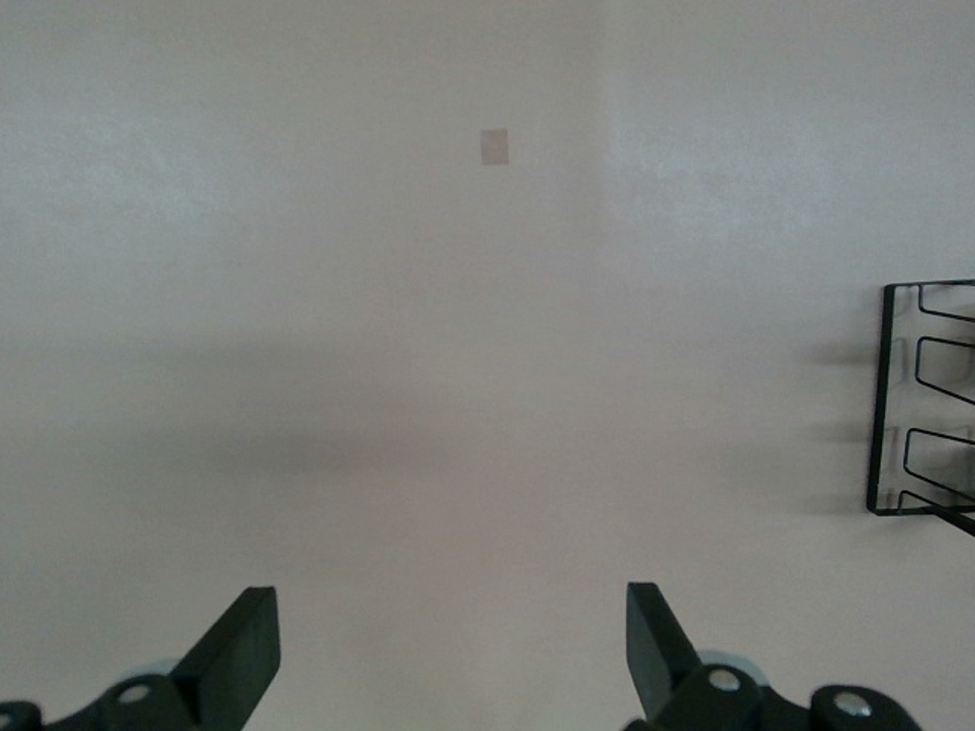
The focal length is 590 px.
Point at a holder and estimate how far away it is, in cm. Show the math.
Pixel: (920, 398)
Edges: (920, 282), (920, 513)
Size in the image = 513 - 282 = 231 px
Actual size ≈ 22.8 cm
Depth = focal length × actual size / size in the image = 590 × 22.8 / 231 = 58.2 cm
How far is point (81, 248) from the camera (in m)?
0.53
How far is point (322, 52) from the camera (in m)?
0.50
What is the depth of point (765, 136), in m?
0.52
